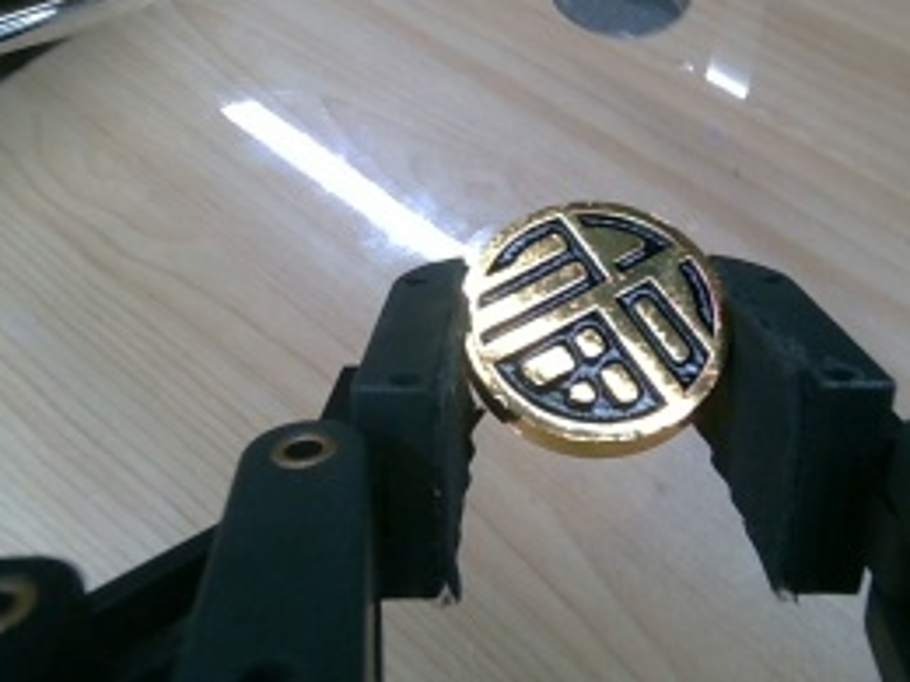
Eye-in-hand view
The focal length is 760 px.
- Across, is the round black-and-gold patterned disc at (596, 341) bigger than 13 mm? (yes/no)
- yes
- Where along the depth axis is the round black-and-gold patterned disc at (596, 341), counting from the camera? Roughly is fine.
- 89 mm
